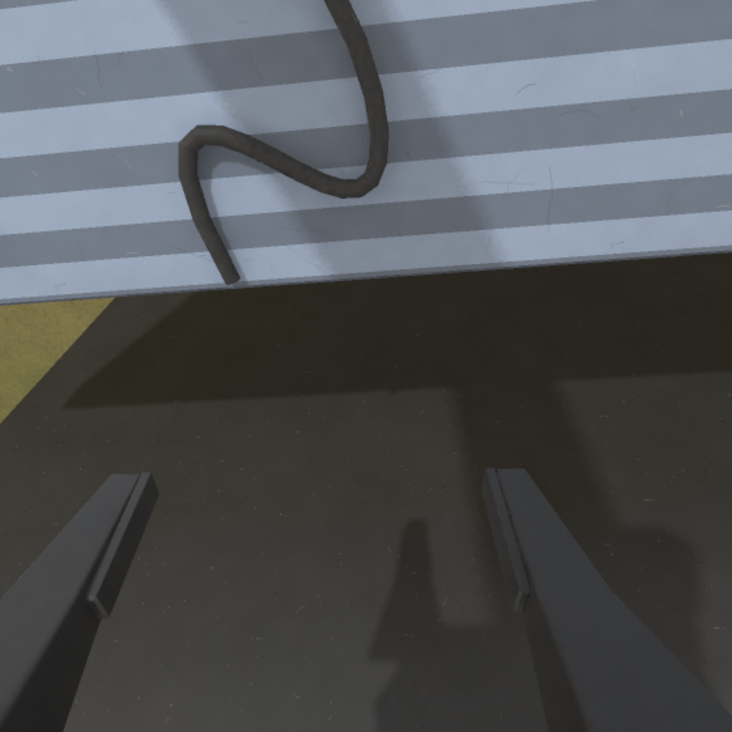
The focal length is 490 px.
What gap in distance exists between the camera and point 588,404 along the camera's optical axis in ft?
1.15

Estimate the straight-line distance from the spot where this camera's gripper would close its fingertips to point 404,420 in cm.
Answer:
24.6

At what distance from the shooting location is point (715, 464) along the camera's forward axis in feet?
0.98

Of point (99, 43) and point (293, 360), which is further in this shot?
point (293, 360)

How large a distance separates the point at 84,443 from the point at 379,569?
9.71 inches

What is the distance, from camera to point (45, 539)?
0.977 ft

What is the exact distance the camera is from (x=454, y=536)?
10.79 inches

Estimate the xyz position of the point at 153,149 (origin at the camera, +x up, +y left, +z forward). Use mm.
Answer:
(79, 78, 179)

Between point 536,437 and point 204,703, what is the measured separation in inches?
9.49

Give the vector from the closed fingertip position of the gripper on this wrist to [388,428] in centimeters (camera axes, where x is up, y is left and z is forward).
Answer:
(-1.8, -2.7, 23.7)

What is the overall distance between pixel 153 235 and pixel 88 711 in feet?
0.70

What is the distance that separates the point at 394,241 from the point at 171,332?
1.167 feet

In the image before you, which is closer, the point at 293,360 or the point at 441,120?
the point at 441,120

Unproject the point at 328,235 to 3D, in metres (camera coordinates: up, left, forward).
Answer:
(0.053, 0.015, 0.197)

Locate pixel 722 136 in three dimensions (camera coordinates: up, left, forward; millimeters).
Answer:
(81, -126, 173)

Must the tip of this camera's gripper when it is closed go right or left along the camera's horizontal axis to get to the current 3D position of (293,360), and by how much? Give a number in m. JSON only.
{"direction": "left", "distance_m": 0.053}

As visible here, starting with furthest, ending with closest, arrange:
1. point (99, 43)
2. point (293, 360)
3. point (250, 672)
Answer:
point (293, 360) > point (250, 672) > point (99, 43)

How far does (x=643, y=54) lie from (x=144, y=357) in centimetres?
43.0

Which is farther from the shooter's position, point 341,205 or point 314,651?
point 314,651

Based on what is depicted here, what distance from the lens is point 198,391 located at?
1.328ft

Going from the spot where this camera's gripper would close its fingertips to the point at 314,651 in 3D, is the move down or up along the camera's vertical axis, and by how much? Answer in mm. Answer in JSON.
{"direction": "down", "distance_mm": 109}

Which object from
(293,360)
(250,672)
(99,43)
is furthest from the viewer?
(293,360)

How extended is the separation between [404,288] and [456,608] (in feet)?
1.13

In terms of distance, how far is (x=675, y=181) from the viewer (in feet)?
0.60

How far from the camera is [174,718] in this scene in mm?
214

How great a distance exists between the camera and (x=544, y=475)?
0.994 ft

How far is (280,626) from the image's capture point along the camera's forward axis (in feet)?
0.79
